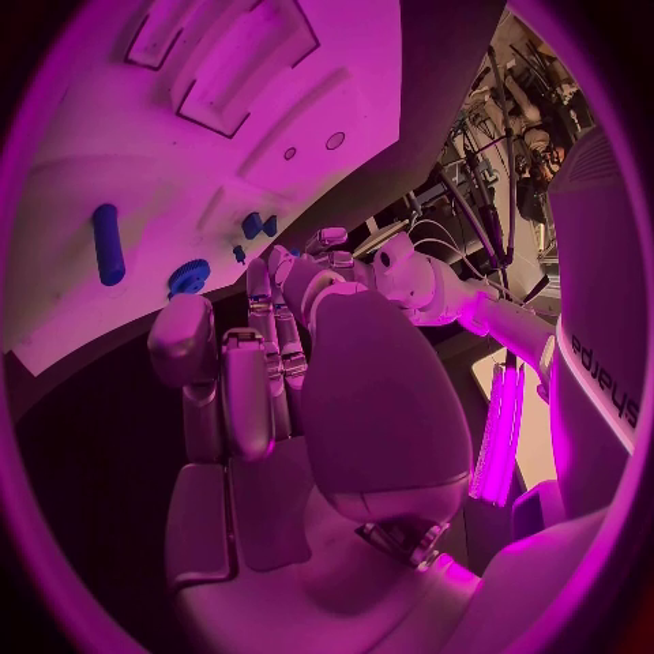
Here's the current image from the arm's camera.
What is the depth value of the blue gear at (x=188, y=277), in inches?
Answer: 8.0
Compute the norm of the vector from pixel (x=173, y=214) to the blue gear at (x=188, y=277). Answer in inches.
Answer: 3.9
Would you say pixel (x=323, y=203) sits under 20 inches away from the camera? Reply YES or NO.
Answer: YES
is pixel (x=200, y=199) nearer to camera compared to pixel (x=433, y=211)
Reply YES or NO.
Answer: YES
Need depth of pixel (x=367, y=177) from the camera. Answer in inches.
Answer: 11.7
